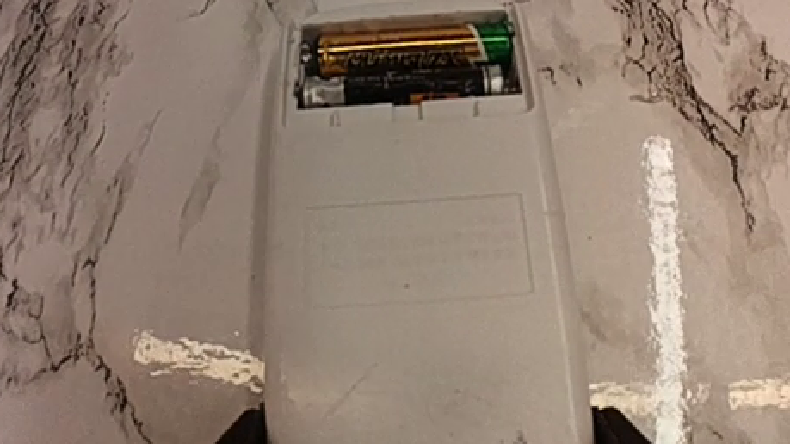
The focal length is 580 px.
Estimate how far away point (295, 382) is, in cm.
8.8
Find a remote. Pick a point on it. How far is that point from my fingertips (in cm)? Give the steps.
Where the fingertips would meet: pixel (433, 441), depth ≈ 9.3 cm
Remote: pixel (419, 283), depth ≈ 9.5 cm
Forward = object depth - fingertip depth = 9.5 - 9.3 = 0.2 cm
Right of the fingertips ≈ -0.2 cm
Down from the fingertips ≈ -2.9 cm
Total distance = √(forward² + right² + down²) = √(0.2² + (-0.2)² + (-2.9)²) = 2.9 cm
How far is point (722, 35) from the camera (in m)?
0.14
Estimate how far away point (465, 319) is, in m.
0.09
